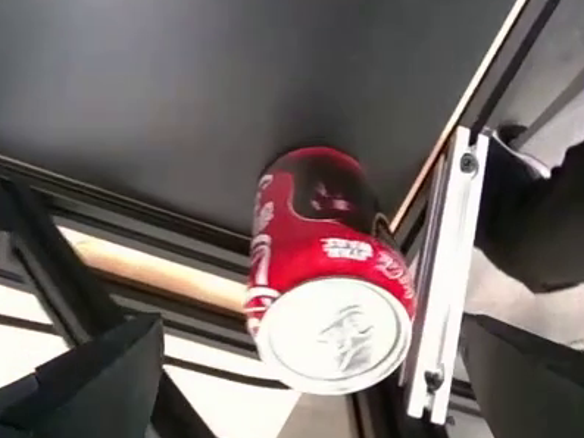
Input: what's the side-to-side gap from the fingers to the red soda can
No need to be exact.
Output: 1 cm right.
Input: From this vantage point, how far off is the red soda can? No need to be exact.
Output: The depth is 17 cm.
